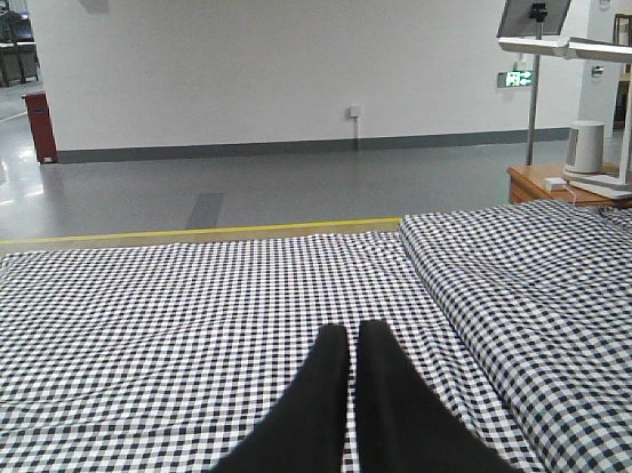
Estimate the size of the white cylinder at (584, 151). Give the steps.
Real span: about 18.4 cm
Endpoints: (582, 173), (589, 120)
Apparent span = sqrt((589 - 582)^2 + (173 - 120)^2) = 53 px
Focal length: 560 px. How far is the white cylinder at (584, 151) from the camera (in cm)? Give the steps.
Depth = focal length * real span / apparent span = 560 * 18.4 / 53 = 194.4 cm
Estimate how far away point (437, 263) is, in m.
1.205
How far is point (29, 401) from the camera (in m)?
0.876
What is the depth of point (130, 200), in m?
3.616
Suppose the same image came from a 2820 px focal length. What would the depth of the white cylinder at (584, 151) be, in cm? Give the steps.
Depth = focal length * real span / apparent span = 2820 * 18.4 / 53 = 979.0 cm
